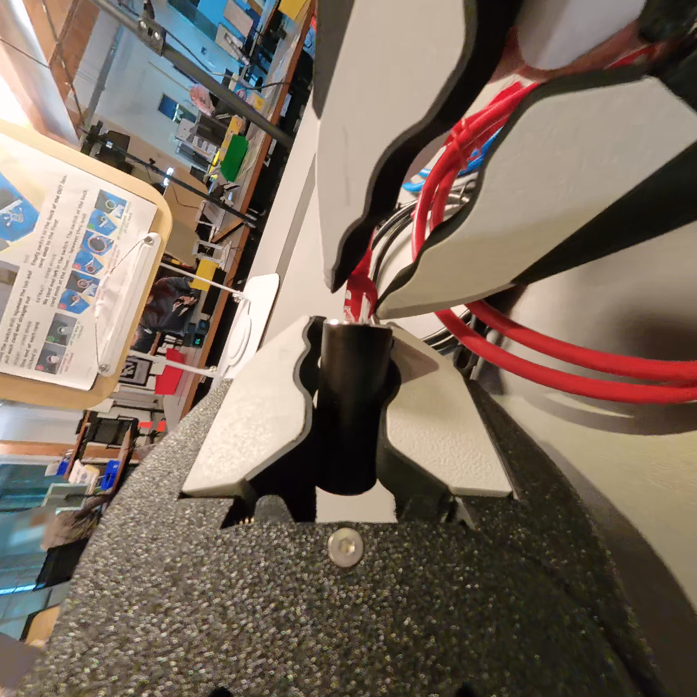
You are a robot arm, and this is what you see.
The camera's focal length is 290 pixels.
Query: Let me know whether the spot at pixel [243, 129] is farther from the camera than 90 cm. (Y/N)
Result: Y
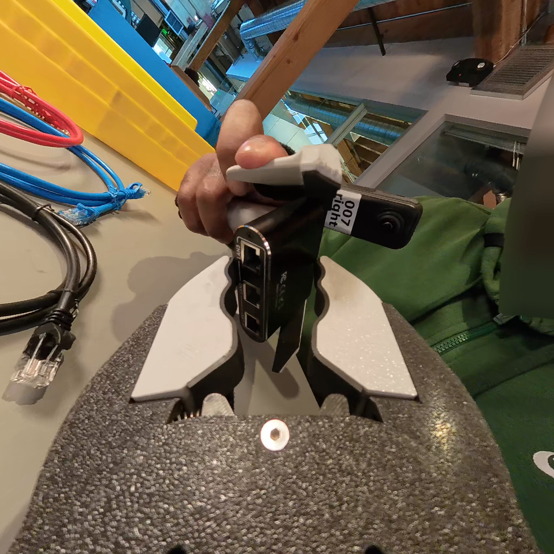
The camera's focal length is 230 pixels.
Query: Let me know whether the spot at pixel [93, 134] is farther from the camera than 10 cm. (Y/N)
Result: Y
